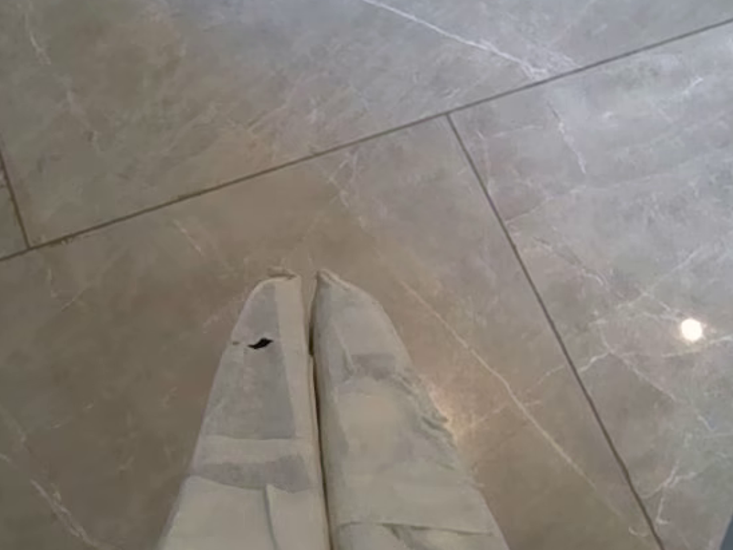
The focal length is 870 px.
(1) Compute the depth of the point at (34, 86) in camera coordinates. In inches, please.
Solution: 32.2
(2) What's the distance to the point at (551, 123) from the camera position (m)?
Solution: 0.874
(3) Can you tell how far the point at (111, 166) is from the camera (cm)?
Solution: 79.6
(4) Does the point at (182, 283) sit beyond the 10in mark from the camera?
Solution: yes
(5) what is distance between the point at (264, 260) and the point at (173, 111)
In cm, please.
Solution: 17.8
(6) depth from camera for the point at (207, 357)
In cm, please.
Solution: 73.4
